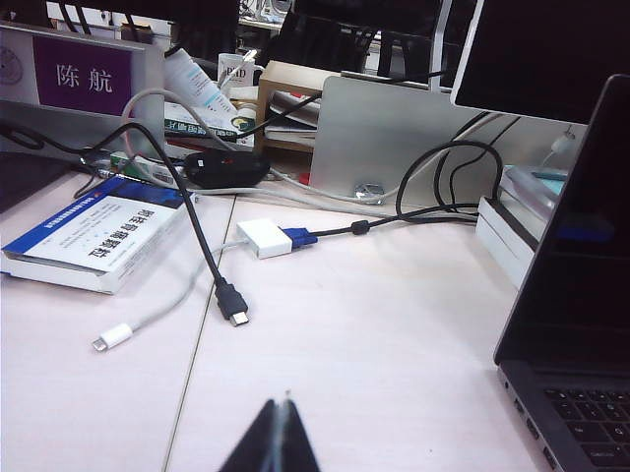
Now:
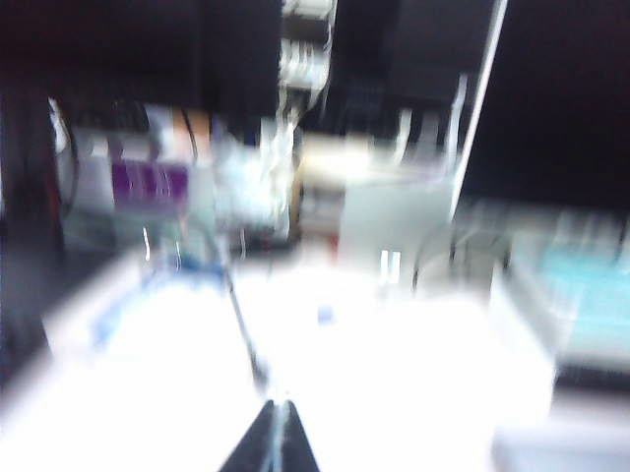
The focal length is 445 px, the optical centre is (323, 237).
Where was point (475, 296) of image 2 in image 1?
[460, 227]
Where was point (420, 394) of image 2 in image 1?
[410, 315]
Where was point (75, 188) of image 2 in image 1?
out of view
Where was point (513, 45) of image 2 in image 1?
out of view
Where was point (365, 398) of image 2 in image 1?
[347, 317]
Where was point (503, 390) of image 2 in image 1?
[500, 315]
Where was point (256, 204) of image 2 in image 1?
[215, 112]
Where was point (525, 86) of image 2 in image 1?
out of view
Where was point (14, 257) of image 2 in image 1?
out of view
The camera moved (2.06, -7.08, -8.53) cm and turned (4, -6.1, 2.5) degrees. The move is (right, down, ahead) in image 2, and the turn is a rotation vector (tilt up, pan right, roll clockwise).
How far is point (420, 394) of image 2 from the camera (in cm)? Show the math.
Match in image 1: (410, 315)
Lens distortion: small
Without the rotation = (410, 315) rotated by (-4, 6.1, -2.5) degrees = (466, 345)
Parallax in y = 345 - 394 = -49 px
Pixels from centre = 345 - 237 = 108 px
Depth = (focal length * move down - pixels from centre * move ahead) / parallax = (445 * (-7.08) - 108 * (-8.53)) / (-49) = (-3150.6 - (-921.24)) / (-49) = -2229.36 / (-49) = 45.5 cm
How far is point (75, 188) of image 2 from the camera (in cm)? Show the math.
Match in image 1: out of view, so can't triangulate
Estimated depth ~ 64.9 cm
